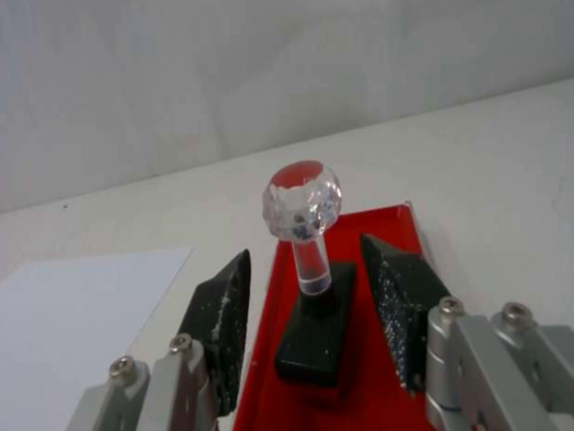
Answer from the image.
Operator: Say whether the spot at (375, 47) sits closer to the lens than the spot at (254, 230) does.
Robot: No.
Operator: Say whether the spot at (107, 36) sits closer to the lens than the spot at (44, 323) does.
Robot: No.
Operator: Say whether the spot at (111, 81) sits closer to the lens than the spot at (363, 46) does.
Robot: No.
